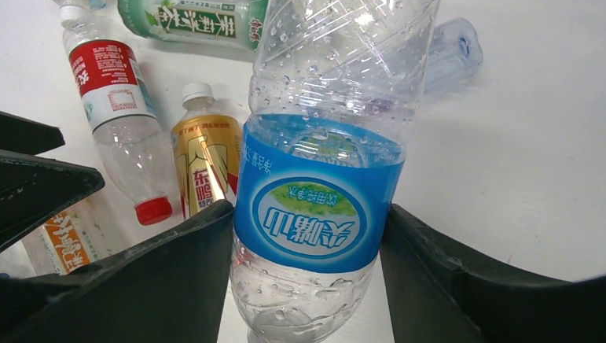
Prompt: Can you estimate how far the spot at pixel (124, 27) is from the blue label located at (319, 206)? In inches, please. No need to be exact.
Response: 16 inches

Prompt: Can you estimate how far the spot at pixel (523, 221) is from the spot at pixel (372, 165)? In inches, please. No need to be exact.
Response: 11 inches

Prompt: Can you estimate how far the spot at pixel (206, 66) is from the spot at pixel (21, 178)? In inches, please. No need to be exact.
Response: 9 inches

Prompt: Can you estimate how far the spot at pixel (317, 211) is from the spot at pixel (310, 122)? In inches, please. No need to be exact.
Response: 1 inch

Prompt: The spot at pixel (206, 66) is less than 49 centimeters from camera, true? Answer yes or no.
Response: Yes

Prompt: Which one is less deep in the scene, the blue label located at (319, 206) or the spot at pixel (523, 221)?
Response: The blue label located at (319, 206)

